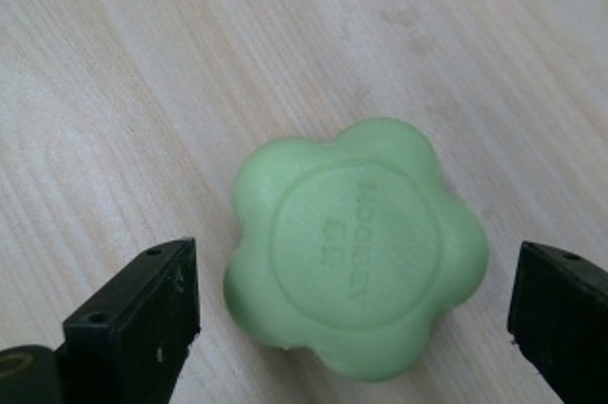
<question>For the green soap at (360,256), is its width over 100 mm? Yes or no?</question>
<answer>No.</answer>
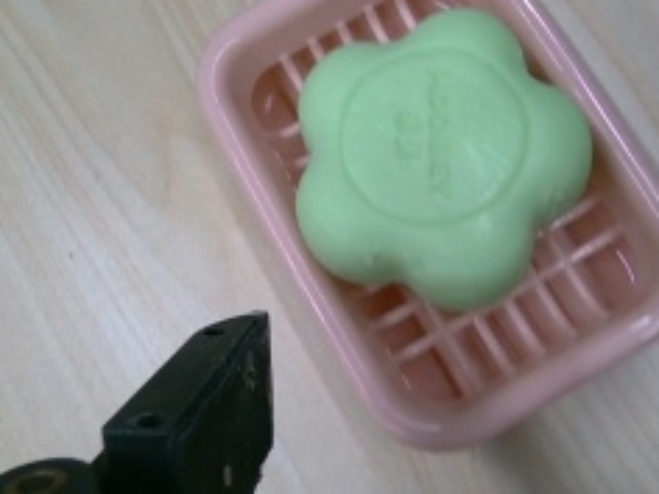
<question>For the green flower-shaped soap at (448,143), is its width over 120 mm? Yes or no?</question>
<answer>No.</answer>
